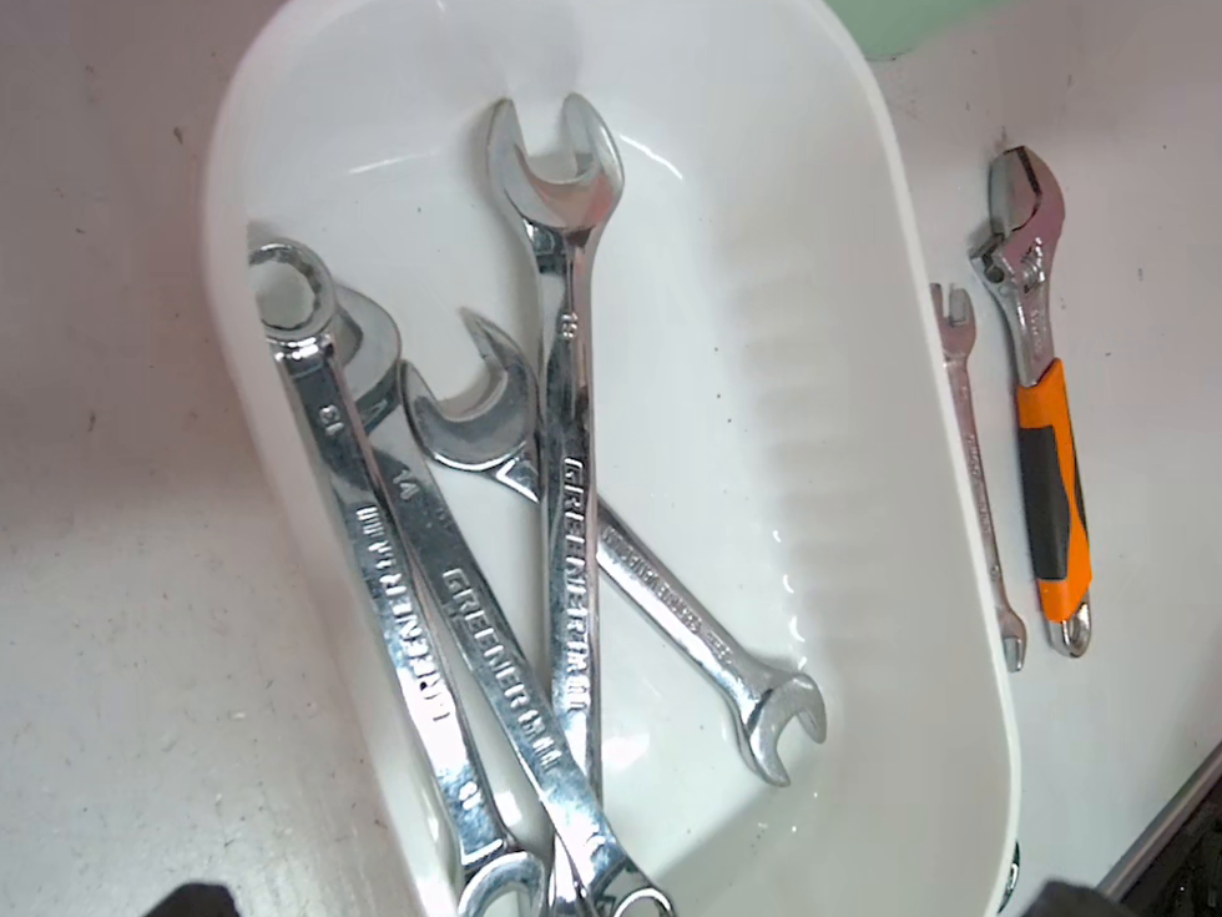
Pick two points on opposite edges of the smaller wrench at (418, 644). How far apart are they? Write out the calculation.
Physical span ≈ 15.5 cm
Edge pixels: (286, 242), (501, 893)
Apparent span = sqrt((501 - 286)^2 + (893 - 242)^2) = 686 px
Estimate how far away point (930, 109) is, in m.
0.32
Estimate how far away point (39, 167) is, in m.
0.16
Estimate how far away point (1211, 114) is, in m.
0.47
